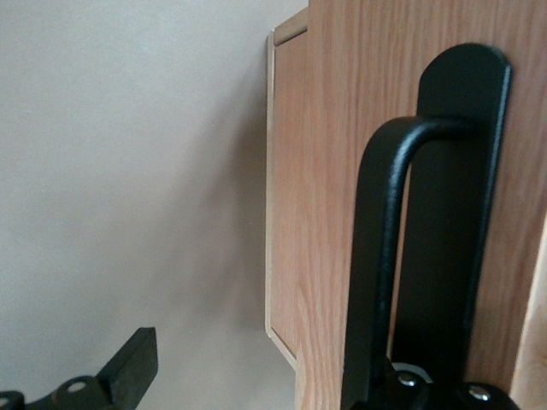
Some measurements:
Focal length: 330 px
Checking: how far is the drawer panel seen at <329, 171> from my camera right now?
About 6.8 inches
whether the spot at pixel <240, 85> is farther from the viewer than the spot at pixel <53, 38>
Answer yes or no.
Yes
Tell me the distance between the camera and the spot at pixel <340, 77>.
About 6.3 inches
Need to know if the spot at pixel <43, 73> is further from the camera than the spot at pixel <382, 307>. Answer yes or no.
Yes
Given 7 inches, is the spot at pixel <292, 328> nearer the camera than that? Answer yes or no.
No
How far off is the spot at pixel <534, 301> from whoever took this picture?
About 3.6 inches
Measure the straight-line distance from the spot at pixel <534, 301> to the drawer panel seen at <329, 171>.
About 4.1 inches
